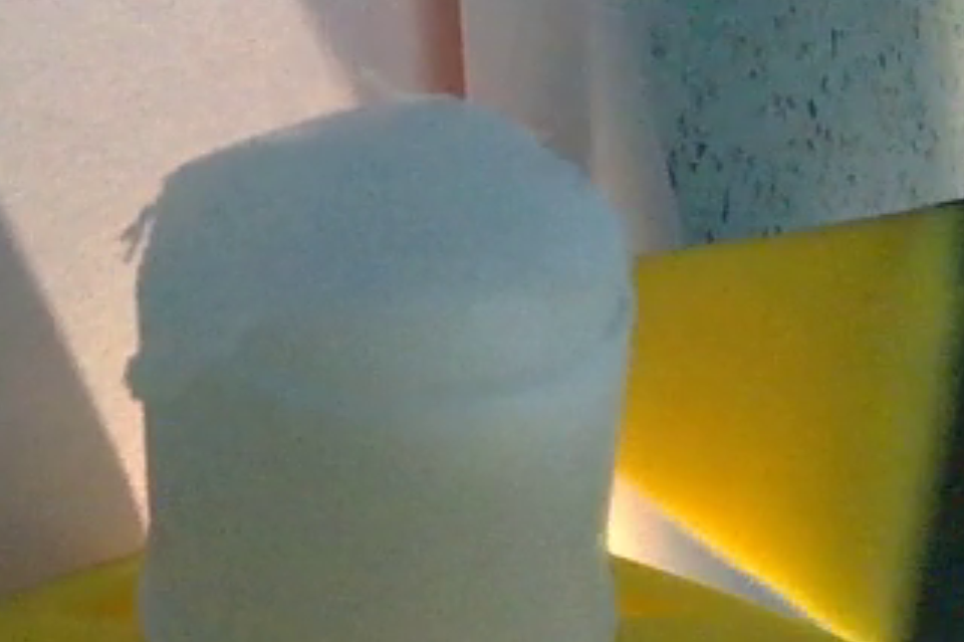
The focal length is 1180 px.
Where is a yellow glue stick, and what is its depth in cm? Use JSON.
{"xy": [387, 302], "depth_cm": 4.7}
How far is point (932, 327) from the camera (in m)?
0.089
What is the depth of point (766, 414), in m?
0.096
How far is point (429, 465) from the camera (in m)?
0.048
